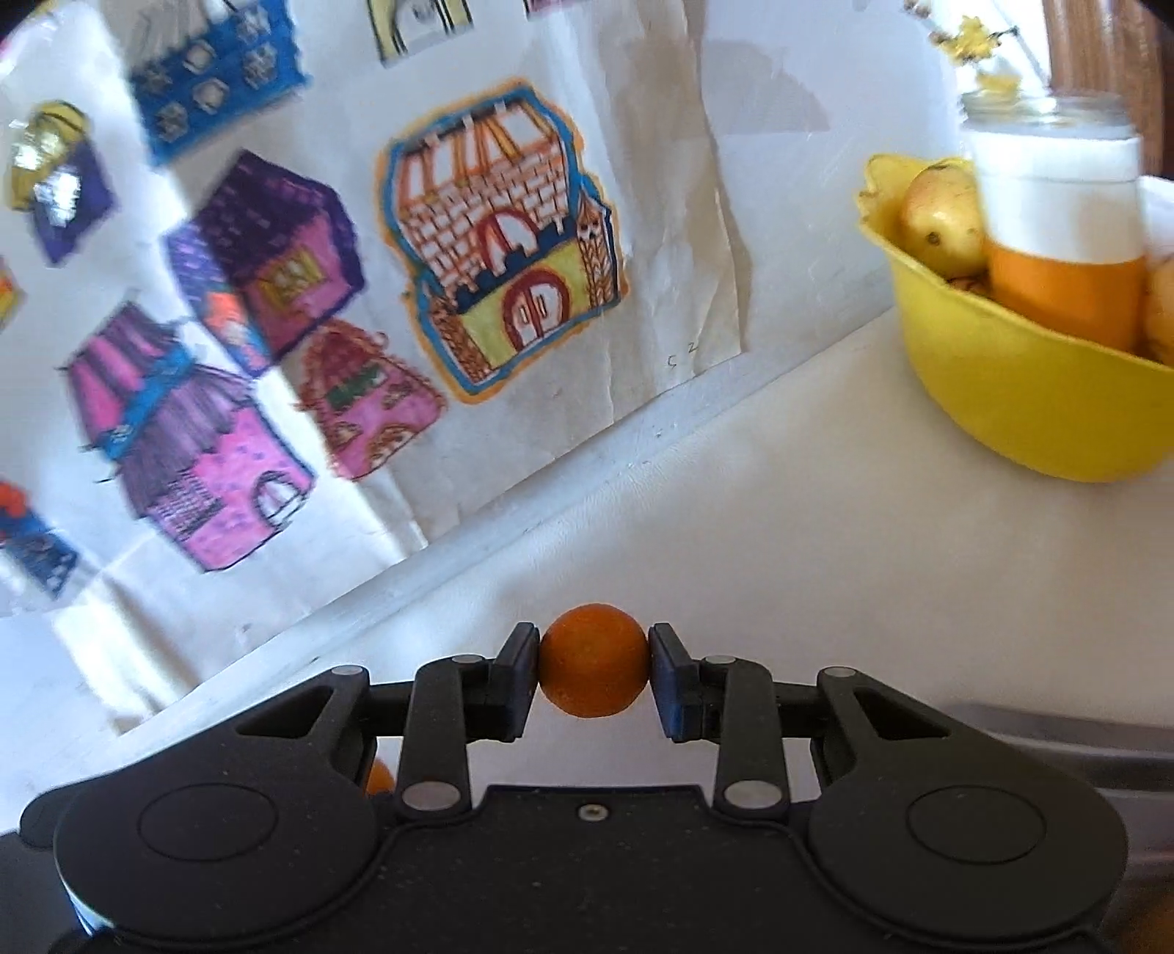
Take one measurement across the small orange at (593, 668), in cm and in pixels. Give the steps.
Real size ≈ 2.7 cm
Endpoints: (593, 604), (593, 717)
Apparent size = 717 − 604 = 113 px
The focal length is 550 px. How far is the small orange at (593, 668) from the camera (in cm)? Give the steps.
Distance from the camera = focal length × real size ÷ apparent size = 550 × 2.7 ÷ 113 = 13.1 cm
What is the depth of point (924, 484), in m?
0.212
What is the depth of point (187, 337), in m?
0.141
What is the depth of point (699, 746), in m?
0.178
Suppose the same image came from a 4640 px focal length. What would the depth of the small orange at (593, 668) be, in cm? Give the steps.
Distance from the camera = focal length × real size ÷ apparent size = 4640 × 2.7 ÷ 113 = 110.9 cm
